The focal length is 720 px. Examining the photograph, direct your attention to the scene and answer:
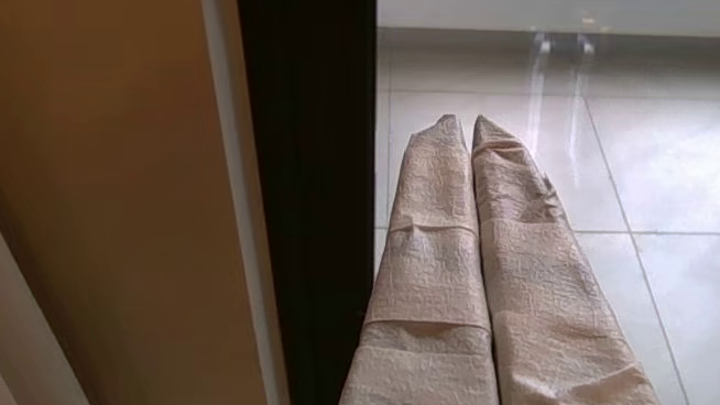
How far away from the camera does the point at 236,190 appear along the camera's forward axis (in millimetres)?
574

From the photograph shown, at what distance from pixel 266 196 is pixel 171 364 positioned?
0.632 feet

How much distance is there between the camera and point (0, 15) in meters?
0.470

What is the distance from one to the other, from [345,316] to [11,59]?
0.449 meters

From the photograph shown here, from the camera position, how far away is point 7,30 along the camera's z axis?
1.566ft

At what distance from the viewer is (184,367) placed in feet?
2.324

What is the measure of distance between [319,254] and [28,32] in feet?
1.181

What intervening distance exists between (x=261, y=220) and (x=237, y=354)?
13.2cm

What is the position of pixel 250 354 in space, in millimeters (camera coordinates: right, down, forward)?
(-103, 147, 694)

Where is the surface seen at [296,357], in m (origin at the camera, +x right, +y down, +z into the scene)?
(-0.070, 0.179, 0.831)

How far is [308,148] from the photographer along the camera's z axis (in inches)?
25.52

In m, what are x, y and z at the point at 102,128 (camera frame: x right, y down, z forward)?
(-0.183, -0.052, 0.525)

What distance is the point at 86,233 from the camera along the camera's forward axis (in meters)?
0.595

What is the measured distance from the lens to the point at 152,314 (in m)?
0.659

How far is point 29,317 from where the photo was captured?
577 mm

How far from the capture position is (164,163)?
0.544 meters
